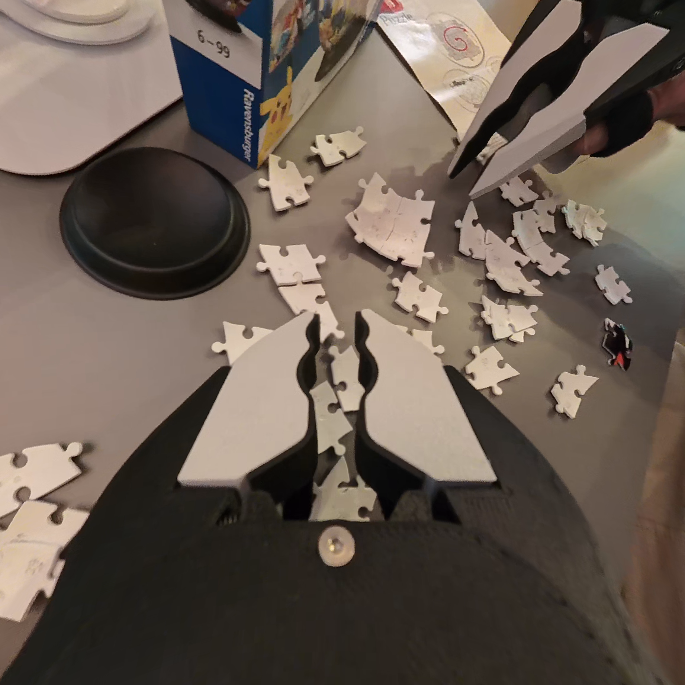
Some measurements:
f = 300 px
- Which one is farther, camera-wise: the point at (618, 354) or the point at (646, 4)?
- the point at (618, 354)
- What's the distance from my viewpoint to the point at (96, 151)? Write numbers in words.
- sixteen centimetres
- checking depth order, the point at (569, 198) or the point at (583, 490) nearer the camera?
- the point at (583, 490)
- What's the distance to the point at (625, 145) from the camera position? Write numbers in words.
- nineteen centimetres
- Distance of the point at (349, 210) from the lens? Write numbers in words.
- twenty centimetres
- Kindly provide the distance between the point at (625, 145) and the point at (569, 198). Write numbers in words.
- nine centimetres
